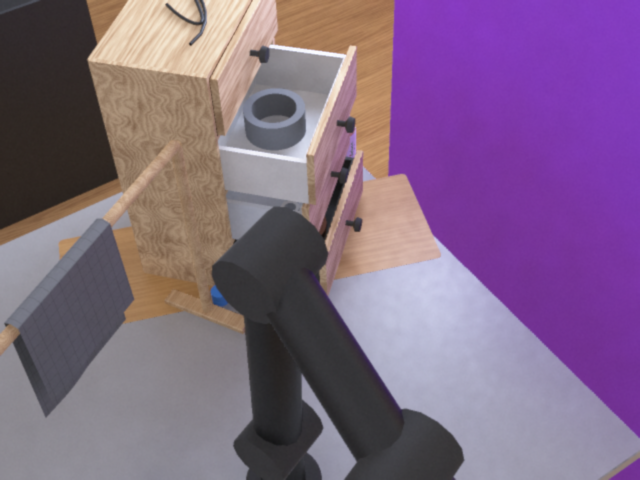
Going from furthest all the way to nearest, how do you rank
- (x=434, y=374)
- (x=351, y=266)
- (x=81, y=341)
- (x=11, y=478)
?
(x=351, y=266) → (x=434, y=374) → (x=11, y=478) → (x=81, y=341)

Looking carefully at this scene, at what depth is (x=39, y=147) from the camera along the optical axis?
2.74m

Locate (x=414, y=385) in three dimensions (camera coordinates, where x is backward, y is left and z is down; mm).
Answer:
(-1506, -155, 238)

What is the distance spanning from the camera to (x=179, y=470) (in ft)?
4.64

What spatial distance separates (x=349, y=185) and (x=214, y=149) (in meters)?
0.34

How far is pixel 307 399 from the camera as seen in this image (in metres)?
1.49

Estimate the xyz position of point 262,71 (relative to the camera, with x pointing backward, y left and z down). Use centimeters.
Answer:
(-162.9, 10.2, -29.8)

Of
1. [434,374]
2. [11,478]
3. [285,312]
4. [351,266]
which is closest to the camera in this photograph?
[285,312]

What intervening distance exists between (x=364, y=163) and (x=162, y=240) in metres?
1.49

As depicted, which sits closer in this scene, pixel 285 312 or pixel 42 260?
pixel 285 312

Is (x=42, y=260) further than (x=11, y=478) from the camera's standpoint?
Yes

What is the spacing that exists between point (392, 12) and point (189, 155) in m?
2.33

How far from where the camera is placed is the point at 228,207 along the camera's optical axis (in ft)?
4.95

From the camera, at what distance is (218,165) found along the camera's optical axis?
4.667 feet

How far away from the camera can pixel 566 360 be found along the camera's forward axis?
77.69 inches

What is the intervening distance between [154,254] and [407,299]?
0.46 meters

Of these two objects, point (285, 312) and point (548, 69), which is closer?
point (285, 312)

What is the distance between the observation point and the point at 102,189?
296.3 centimetres

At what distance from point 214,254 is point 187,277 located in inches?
3.94

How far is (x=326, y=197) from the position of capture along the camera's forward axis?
5.194 feet

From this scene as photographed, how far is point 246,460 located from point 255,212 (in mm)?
419

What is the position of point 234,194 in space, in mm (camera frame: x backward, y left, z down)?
(-1634, 152, -81)

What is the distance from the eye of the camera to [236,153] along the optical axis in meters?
1.41
